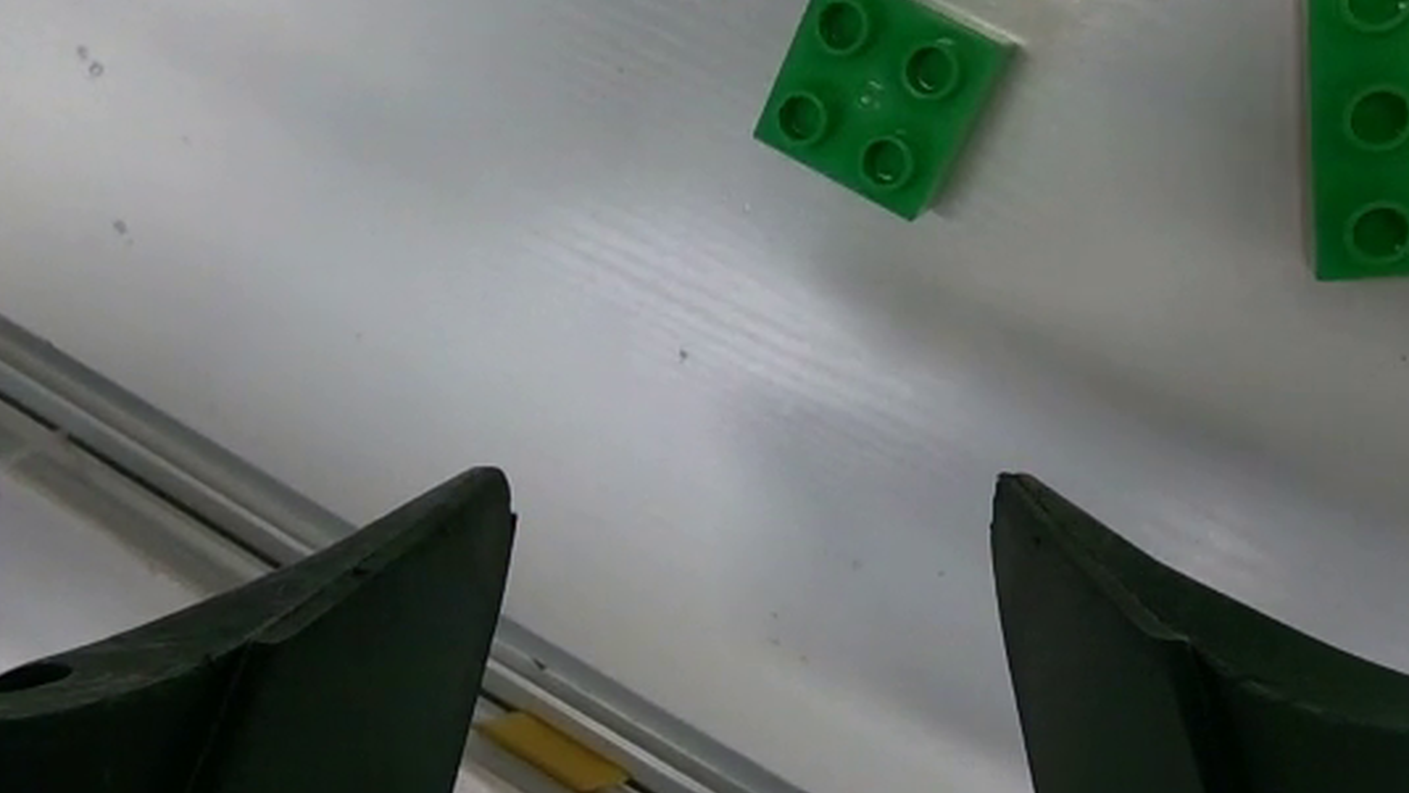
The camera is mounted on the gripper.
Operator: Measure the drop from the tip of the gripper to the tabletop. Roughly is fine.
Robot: 0.06 m
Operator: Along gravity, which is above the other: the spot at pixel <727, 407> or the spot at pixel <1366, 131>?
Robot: the spot at pixel <1366, 131>
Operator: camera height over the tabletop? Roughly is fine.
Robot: 0.19 m
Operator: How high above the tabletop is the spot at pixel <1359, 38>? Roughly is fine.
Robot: 0.02 m
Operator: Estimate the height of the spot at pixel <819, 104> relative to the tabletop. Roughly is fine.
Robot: 0.02 m
